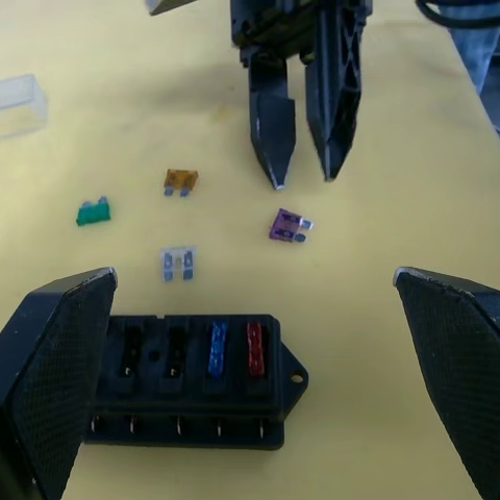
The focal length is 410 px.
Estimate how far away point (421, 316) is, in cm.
8.9
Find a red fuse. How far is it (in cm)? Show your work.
Location: (253, 343)
Endpoints: (253, 322), (257, 377)
Span in the image = √((257 − 253)² + (377 − 322)²) = 55 px
True span ≈ 1.9 cm
Depth = focal length × true span ÷ span in the image = 410 × 1.9 ÷ 55 = 14.2 cm
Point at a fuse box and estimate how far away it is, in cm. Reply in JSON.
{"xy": [188, 379], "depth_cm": 14.4}
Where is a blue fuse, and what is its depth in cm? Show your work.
Location: (218, 343)
Endpoints: (215, 377), (219, 321)
Span in the image = √((219 − 215)² + (377 − 321)²) = 56 px
True span ≈ 2.1 cm
Depth = focal length × true span ÷ span in the image = 410 × 2.1 ÷ 56 = 15.4 cm
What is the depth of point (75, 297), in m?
0.079
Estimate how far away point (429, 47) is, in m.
0.303
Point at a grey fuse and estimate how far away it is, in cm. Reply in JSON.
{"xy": [179, 263], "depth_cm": 21.1}
